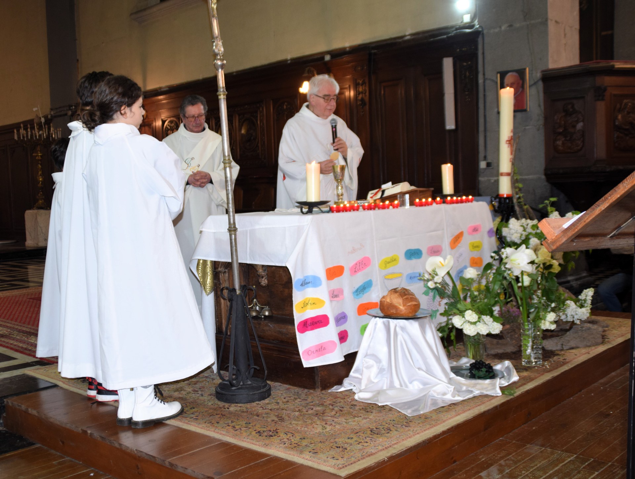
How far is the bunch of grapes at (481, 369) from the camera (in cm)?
306.4
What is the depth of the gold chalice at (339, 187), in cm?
347.1
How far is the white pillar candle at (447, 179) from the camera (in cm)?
407.4
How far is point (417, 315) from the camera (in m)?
3.082
